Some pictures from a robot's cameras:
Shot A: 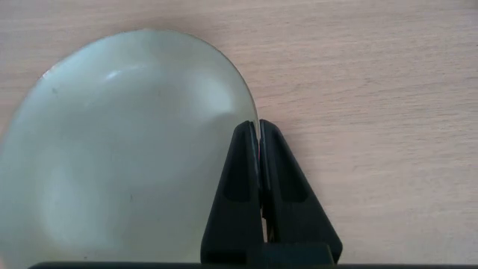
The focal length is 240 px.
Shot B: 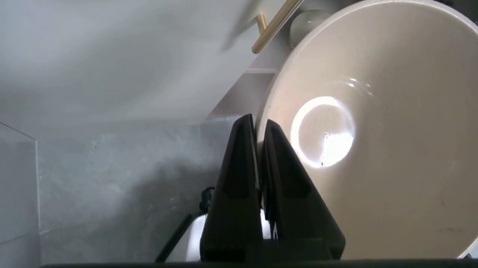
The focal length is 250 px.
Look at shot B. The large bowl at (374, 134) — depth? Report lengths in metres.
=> ~0.171 metres
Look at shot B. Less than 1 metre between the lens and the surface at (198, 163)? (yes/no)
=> yes
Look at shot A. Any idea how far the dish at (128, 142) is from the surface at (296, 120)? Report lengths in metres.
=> ~0.107 metres
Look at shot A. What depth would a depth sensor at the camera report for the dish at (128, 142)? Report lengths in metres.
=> ~0.152 metres
